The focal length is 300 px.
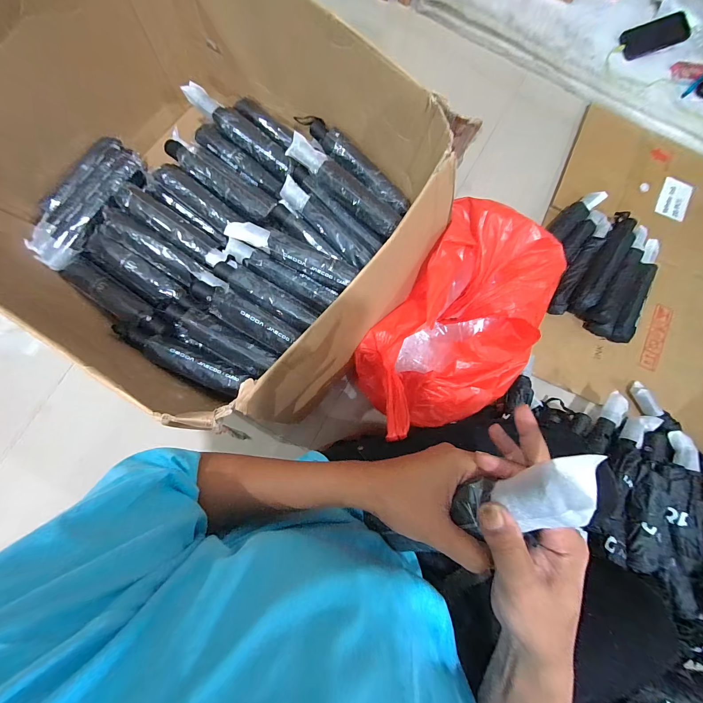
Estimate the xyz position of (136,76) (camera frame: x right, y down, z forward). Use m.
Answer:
(-0.460, -0.588, 0.643)

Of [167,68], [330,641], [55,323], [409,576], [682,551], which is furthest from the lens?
[167,68]

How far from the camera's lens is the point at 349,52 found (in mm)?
480

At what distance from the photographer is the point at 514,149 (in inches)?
31.92

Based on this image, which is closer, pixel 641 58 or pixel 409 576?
pixel 409 576

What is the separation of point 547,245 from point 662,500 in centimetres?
55.9

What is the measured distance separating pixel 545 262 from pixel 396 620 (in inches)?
23.63

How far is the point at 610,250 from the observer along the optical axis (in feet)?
2.367

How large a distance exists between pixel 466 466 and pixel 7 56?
89.6 centimetres

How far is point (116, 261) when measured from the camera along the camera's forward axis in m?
0.608

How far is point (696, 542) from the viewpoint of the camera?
0.601 meters

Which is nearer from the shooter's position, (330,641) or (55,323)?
(330,641)

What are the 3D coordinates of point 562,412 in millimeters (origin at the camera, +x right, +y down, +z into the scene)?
(499, 145, 712)

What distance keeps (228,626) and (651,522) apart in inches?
31.85

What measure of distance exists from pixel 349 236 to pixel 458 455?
484 millimetres

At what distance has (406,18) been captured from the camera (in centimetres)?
81.4

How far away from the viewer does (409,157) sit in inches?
22.35

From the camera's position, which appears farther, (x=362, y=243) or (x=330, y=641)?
(x=362, y=243)

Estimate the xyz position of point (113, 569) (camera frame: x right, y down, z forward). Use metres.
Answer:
(-0.131, 0.120, 0.165)

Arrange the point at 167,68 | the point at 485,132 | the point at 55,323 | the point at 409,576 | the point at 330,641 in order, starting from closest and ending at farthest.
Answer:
1. the point at 330,641
2. the point at 409,576
3. the point at 55,323
4. the point at 167,68
5. the point at 485,132

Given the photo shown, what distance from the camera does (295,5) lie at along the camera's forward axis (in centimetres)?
47.7

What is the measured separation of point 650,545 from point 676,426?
0.312 meters

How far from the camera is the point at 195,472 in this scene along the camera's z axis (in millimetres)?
308
